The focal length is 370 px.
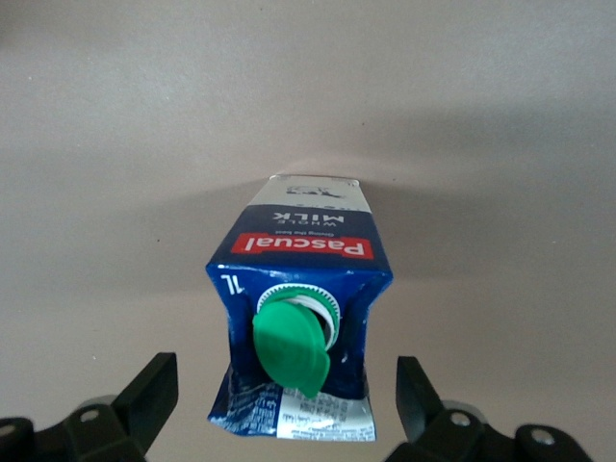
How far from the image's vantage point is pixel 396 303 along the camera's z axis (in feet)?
1.164

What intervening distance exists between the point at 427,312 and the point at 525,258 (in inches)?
3.94

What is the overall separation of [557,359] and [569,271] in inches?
3.82

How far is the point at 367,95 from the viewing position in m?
0.294

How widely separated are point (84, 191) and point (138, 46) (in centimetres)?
13.2

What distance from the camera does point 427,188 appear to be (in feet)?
1.041

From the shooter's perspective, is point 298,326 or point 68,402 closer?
point 298,326

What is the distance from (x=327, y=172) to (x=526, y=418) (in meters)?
0.340

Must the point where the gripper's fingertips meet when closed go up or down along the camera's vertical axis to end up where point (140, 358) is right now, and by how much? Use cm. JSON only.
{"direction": "down", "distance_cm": 6.6}

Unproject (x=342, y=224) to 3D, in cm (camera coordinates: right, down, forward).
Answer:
(1.6, -0.5, 18.9)

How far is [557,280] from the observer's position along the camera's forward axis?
0.343 metres

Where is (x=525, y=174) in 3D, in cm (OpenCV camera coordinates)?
(18.0, -5.1, 31.1)

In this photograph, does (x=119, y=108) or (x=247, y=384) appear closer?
(x=247, y=384)

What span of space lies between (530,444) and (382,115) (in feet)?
0.833

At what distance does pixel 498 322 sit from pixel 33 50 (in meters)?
0.464

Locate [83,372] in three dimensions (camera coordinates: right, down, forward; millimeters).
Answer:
(-241, 145, 391)

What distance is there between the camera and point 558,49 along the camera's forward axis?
280 millimetres

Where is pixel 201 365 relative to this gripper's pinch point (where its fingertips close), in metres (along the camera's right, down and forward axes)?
(-0.103, 0.072, 0.220)

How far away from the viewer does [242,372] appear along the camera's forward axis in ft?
0.485

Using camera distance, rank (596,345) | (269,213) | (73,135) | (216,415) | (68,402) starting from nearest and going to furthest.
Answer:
(216,415), (269,213), (73,135), (596,345), (68,402)

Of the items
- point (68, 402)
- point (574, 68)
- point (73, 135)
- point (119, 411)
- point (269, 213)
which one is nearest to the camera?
point (119, 411)

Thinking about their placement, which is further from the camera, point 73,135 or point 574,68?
point 73,135

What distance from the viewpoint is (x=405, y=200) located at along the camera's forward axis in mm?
322

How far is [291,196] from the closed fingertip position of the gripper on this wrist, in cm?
11.2

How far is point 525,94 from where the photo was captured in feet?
0.954

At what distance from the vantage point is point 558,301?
0.350m

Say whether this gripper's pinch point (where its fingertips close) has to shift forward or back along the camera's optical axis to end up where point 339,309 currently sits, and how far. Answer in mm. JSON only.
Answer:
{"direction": "back", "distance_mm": 21}
